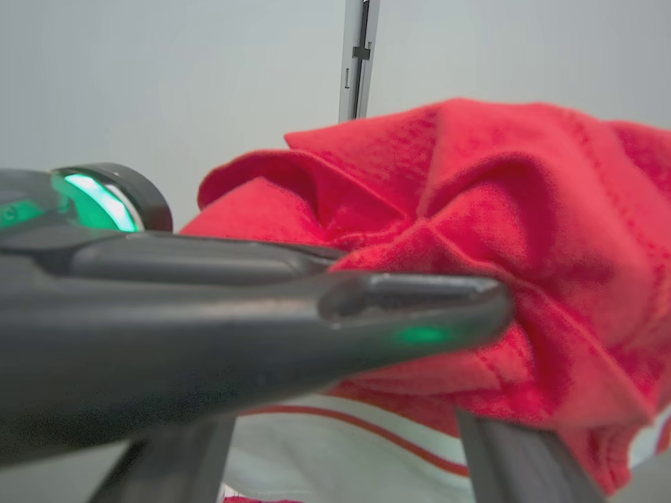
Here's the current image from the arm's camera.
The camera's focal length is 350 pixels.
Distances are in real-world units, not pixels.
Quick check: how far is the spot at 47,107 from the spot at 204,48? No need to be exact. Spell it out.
twenty-five centimetres
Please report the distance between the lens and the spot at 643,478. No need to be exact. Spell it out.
fifty-two centimetres
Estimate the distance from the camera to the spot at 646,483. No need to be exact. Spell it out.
fifty-two centimetres
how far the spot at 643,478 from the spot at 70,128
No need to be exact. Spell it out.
one hundred five centimetres
